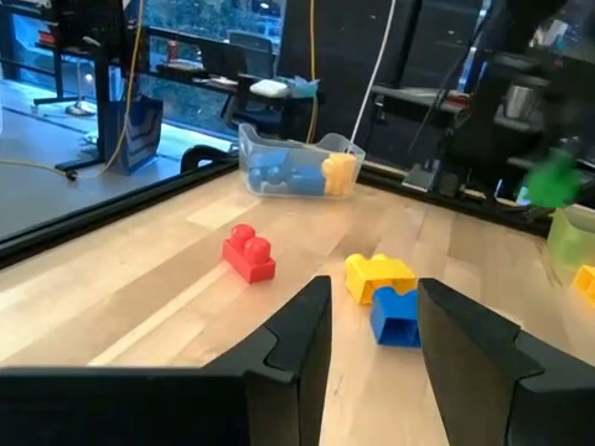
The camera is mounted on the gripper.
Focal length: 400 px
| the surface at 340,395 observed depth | 1 foot |
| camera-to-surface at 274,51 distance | 11 feet |
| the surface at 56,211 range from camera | 7 feet |
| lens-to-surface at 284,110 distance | 8 feet |
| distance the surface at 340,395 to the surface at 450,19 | 9 feet |
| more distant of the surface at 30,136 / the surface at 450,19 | The surface at 30,136 |
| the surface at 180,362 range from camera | 1 foot |
